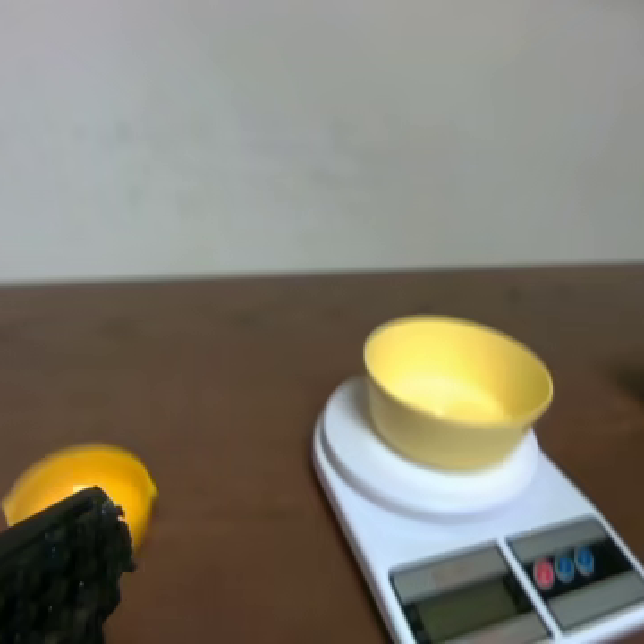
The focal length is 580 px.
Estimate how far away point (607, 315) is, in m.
0.71
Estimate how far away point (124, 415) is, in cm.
39.3
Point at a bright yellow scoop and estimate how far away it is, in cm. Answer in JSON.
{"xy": [84, 466], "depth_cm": 30.7}
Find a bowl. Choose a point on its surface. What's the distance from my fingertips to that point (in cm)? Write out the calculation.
Where the fingertips would meet: at (387, 528), depth ≈ 9.5 cm
Bowl: at (457, 381), depth ≈ 40.8 cm
Forward = object depth − fingertip depth = 40.8 − 9.5 = 31.3 cm
Right of the fingertips ≈ 4.6 cm
Down from the fingertips ≈ 0.8 cm
Straight-line distance = √(forward² + right² + down²) = √(31.3² + 4.6² + 0.8²) = 31.6 cm
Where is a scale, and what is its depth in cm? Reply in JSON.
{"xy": [498, 562], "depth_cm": 30.9}
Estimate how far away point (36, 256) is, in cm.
53.7
